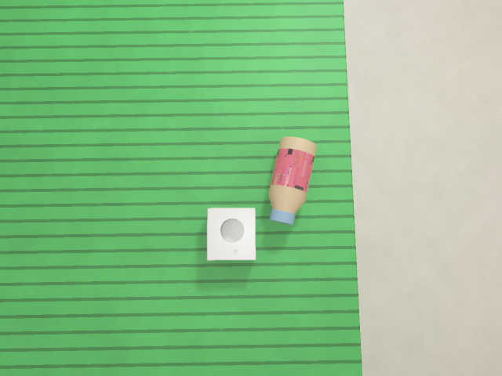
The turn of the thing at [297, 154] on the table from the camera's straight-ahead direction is 13 deg.
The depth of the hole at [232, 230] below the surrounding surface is 23 mm.
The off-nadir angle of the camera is 7 deg.
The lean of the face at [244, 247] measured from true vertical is 90 deg.
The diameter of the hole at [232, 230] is 29 mm.
